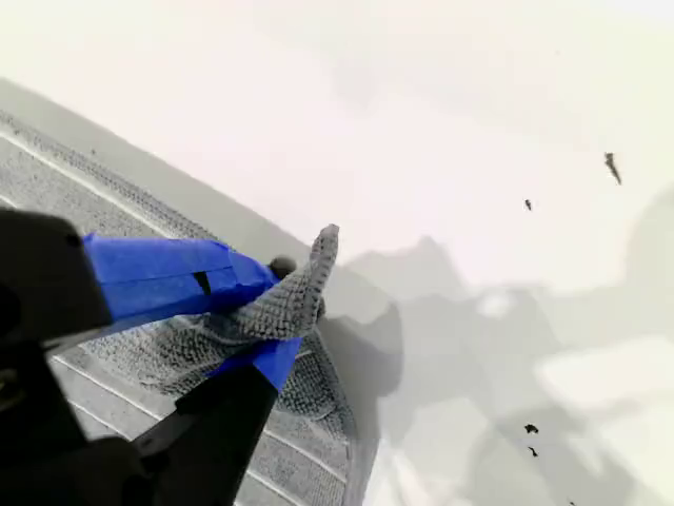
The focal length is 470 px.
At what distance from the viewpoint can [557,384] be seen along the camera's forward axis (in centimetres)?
16.3

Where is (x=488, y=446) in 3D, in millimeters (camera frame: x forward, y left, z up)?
(181, -56, -74)

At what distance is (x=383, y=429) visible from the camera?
19.8 cm

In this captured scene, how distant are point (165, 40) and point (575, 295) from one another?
16.0cm

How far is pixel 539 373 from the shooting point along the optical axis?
0.16 meters

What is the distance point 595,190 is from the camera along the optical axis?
0.13 m

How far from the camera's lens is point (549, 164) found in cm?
13.5

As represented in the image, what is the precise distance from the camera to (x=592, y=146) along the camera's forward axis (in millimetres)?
129

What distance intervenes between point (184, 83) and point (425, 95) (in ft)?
0.28

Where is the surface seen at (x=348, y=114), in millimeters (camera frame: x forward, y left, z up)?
(152, -2, 44)

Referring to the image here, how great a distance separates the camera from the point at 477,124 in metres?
0.14

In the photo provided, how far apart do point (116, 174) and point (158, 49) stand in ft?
0.17

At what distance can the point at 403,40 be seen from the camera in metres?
0.14

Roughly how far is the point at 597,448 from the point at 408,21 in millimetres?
153

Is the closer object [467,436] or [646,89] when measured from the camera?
[646,89]

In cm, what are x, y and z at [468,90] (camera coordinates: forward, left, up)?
(13.5, -3.6, 4.6)

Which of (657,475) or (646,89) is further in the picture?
(657,475)

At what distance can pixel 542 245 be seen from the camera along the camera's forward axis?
146mm

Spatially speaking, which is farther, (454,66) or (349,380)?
(349,380)
